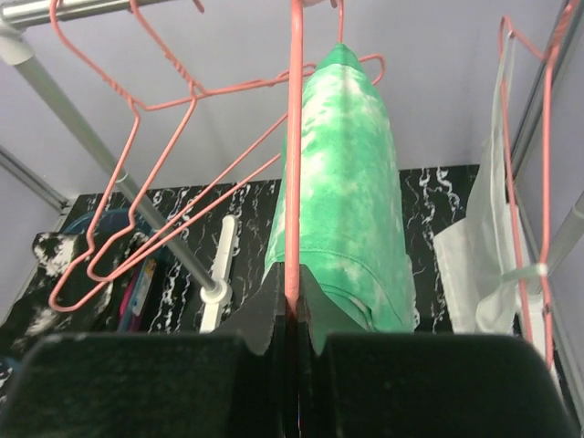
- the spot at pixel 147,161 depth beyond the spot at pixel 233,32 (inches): 11.4
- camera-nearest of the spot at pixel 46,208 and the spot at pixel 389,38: spot at pixel 389,38
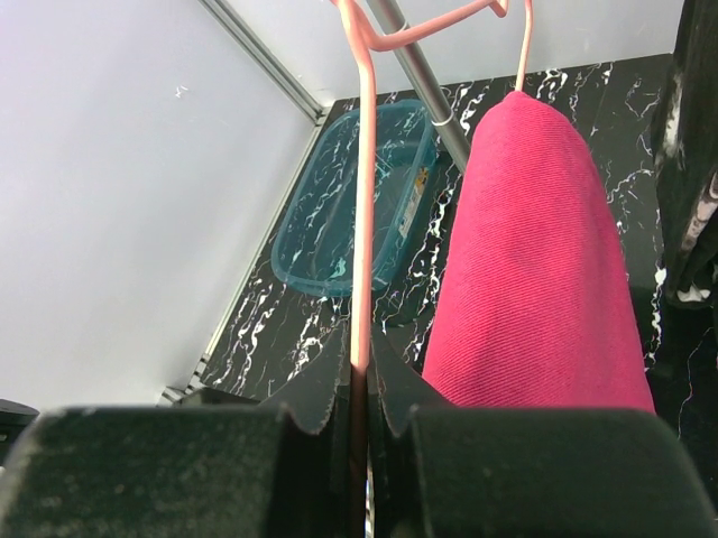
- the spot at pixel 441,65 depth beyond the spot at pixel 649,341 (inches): 13.1
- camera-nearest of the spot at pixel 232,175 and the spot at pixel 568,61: spot at pixel 568,61
